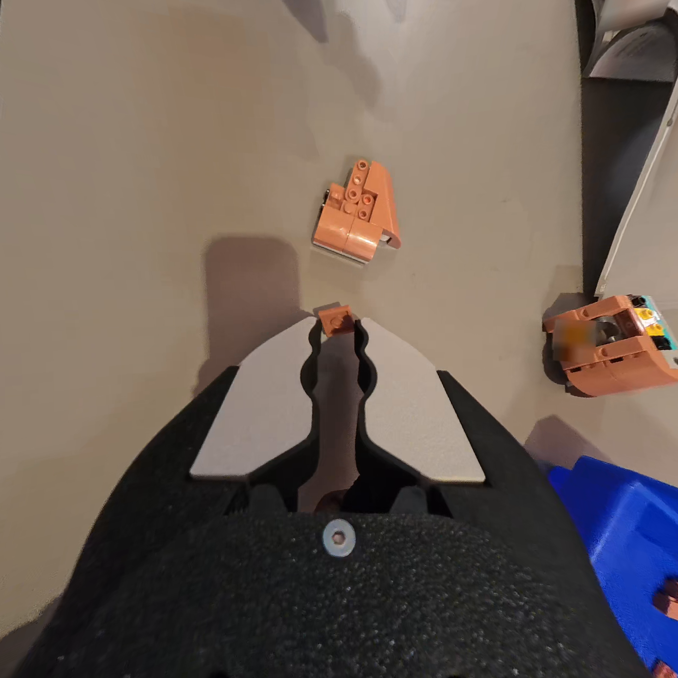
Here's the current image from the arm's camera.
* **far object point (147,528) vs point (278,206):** Point (278,206).
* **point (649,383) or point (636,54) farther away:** Point (636,54).
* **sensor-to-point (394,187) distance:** 165 mm.
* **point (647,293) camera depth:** 188 mm.
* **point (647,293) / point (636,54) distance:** 145 mm.
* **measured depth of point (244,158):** 151 mm.
